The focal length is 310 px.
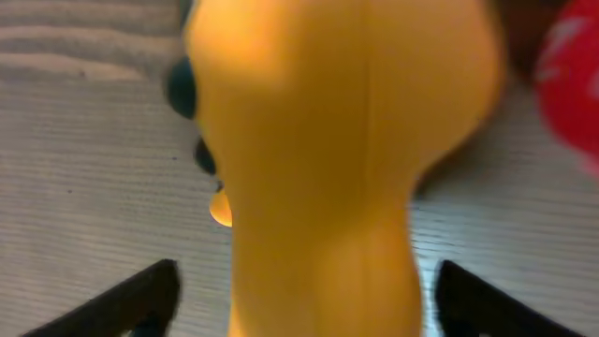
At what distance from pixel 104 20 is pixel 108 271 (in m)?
0.122

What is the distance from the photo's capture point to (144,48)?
0.390 feet

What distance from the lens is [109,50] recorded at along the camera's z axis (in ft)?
0.400

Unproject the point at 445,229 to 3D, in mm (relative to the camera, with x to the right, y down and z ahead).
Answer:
(55, 23, 117)

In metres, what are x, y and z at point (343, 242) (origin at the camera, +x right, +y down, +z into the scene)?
(0.009, 0.015, 0.064)

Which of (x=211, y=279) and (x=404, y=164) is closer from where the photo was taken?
(x=404, y=164)

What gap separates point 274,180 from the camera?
6.1cm

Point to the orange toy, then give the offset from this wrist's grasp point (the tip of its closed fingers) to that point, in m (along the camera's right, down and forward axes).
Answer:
(338, 140), offset (0.008, -0.039, -0.038)

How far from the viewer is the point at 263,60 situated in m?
0.053

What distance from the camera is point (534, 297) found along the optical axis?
0.118 metres

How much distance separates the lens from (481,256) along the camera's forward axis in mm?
117

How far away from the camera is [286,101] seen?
2.16 inches

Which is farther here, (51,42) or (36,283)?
(36,283)

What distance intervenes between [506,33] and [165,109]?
126mm

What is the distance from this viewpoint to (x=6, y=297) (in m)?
0.181

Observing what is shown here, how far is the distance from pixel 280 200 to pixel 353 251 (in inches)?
0.75

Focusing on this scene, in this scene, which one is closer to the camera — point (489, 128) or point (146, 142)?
point (489, 128)

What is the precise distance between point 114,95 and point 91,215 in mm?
64
